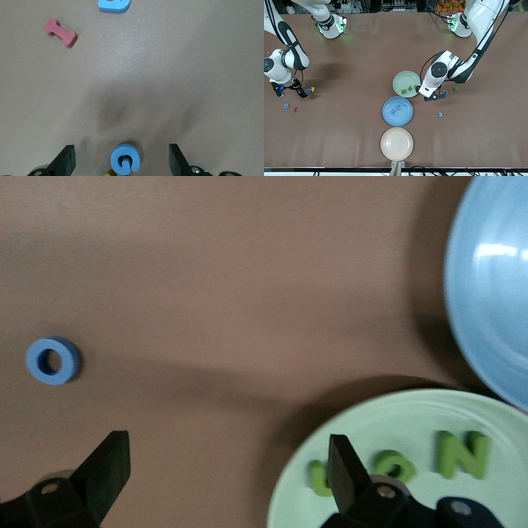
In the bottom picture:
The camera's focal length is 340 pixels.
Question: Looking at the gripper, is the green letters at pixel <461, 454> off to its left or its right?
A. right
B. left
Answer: A. right

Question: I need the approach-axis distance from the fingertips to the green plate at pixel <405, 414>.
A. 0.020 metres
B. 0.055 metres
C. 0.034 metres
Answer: B. 0.055 metres

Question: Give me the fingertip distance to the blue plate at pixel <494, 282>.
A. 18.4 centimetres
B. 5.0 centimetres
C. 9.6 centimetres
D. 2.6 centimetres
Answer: A. 18.4 centimetres

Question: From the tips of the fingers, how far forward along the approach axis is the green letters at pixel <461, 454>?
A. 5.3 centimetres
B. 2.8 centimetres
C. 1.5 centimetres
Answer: A. 5.3 centimetres

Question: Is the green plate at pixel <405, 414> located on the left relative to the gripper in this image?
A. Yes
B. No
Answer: B. No

